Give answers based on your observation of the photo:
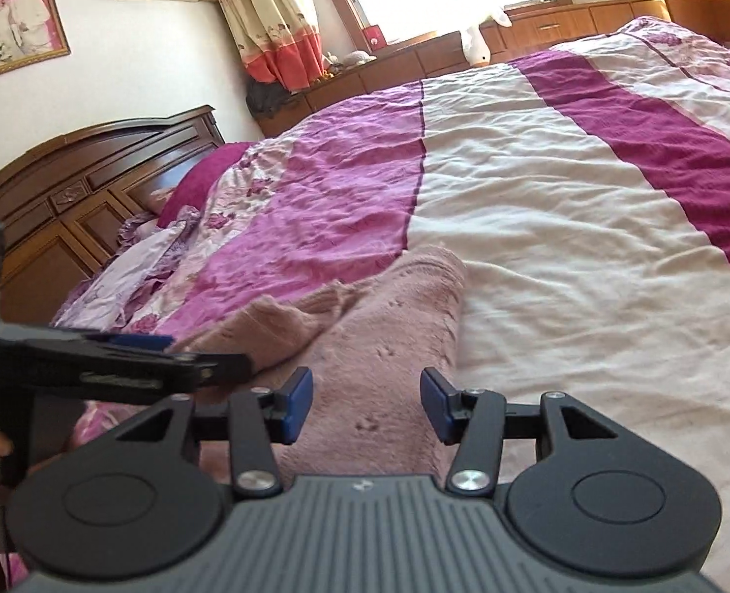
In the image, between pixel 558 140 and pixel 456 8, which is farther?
pixel 456 8

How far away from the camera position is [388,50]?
212.5cm

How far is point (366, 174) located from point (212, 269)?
0.365 meters

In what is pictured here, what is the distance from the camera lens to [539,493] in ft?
0.165

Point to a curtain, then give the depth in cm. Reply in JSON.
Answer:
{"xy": [280, 37], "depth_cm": 197.5}

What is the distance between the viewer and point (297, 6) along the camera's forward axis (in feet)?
6.165

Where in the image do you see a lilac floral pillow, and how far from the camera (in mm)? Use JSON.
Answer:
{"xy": [129, 273], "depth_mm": 772}

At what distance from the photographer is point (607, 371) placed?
0.172 meters

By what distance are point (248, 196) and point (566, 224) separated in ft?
2.953

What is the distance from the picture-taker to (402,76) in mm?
1923

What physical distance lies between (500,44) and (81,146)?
7.245 feet

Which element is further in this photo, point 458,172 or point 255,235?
point 255,235

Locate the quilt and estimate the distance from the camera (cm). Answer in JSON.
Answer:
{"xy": [580, 238], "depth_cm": 27.3}

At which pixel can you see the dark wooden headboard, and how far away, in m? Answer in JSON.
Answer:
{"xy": [89, 179], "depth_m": 1.108}

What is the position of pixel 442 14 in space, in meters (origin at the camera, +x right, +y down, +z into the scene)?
(0.551, -1.983, 1.964)

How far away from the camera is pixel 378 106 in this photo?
3.469 feet

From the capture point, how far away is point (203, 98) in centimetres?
183.8

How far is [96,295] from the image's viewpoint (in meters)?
0.704

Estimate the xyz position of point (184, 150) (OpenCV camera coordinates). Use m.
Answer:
(-0.946, -0.762, 1.638)

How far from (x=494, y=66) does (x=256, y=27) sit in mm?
1960

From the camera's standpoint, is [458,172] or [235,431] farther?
[458,172]
